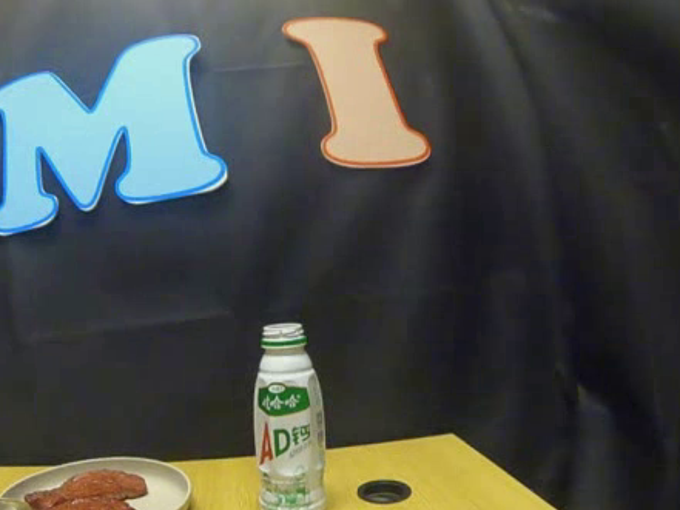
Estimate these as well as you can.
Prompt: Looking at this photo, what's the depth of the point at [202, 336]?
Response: 59.9 centimeters

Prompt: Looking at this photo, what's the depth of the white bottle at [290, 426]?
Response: 38.6 centimeters

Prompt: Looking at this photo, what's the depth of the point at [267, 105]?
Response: 65.6 centimeters

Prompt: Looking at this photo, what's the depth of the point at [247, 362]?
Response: 60.5 centimeters

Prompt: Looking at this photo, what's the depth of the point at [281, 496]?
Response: 38.1 centimeters

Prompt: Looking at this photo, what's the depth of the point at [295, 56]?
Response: 68.2 centimeters

